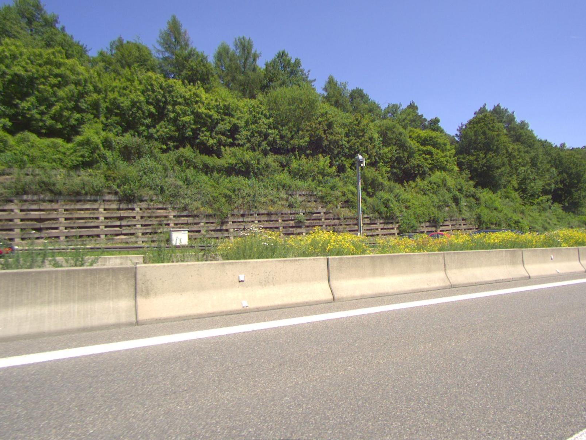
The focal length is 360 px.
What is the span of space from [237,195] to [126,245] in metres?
11.1

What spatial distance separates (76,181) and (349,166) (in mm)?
30608

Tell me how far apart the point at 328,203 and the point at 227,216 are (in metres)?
10.6

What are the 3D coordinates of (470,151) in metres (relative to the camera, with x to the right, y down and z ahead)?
(30.18, -11.09, 61.67)

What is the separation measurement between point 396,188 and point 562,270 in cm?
3050

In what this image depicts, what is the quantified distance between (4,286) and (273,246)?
4488mm

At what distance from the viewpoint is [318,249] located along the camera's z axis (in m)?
7.86

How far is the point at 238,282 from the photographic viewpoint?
6.09 m

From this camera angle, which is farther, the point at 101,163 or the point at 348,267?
the point at 101,163

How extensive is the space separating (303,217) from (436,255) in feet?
82.5

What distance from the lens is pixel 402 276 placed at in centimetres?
808

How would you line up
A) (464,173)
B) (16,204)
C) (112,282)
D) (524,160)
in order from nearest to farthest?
(112,282) → (16,204) → (464,173) → (524,160)

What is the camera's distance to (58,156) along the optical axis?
82.0 ft

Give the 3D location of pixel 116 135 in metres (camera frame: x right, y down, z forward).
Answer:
(-13.42, -6.15, 27.26)

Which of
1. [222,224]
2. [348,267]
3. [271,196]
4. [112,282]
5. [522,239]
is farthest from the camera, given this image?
[271,196]

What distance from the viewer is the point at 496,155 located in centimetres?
5753

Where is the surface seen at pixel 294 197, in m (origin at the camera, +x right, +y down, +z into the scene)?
(0.12, -2.06, 34.22)

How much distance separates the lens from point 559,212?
6446 centimetres

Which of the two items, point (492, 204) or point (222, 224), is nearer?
point (222, 224)

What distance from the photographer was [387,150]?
4903cm

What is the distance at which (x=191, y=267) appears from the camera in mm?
5723

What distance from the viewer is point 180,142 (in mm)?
36083
